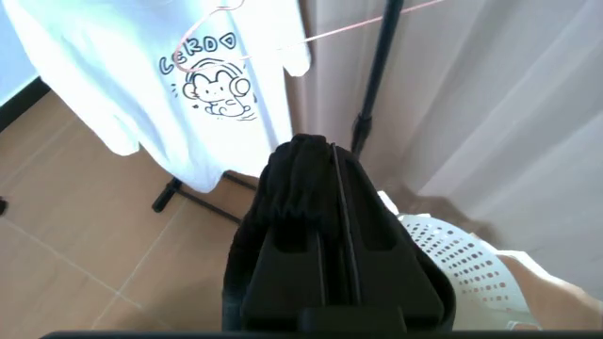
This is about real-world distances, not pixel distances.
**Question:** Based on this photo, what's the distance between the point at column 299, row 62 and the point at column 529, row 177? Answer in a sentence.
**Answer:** They're about 0.681m apart.

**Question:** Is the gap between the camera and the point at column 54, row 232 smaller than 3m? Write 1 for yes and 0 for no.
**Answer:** 1

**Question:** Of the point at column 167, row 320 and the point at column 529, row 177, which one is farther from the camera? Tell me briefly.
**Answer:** The point at column 167, row 320, by depth.

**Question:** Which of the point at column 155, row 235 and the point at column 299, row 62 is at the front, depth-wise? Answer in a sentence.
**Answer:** That would be the point at column 299, row 62.

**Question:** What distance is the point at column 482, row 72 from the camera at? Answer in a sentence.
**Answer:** That's 0.644m.

